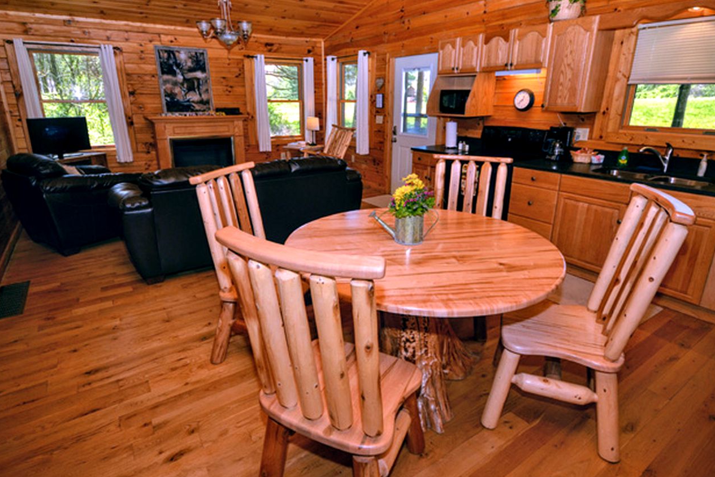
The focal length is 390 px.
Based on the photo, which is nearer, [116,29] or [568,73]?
[568,73]

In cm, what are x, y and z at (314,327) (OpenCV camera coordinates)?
(-27, 56, 246)

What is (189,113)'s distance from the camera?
20.8 ft

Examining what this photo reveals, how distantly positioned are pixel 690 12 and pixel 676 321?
2201 mm

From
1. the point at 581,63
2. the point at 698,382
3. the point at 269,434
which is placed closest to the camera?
the point at 269,434

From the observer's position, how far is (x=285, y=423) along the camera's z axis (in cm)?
110

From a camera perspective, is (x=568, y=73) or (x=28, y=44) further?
(x=28, y=44)

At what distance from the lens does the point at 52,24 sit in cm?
529

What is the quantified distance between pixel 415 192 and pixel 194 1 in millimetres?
5418

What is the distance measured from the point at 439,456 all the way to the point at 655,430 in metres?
0.98

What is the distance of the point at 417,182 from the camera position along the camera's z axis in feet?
5.32

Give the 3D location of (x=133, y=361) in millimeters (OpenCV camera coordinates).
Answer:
(-1228, 675, 2149)

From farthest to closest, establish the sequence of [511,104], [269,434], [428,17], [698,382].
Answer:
[428,17] > [511,104] > [698,382] > [269,434]

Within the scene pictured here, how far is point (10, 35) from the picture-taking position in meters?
5.13

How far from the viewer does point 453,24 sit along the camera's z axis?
469cm

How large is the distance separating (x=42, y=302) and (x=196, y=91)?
4.64 metres

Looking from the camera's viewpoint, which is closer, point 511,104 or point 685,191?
point 685,191

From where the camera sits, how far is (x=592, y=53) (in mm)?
3138

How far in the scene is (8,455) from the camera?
157cm

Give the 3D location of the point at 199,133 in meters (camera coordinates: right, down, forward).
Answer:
(-2.54, -1.69, 6.27)

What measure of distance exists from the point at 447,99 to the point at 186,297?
339cm

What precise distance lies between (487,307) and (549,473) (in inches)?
33.6

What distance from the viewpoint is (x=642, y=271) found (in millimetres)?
1326
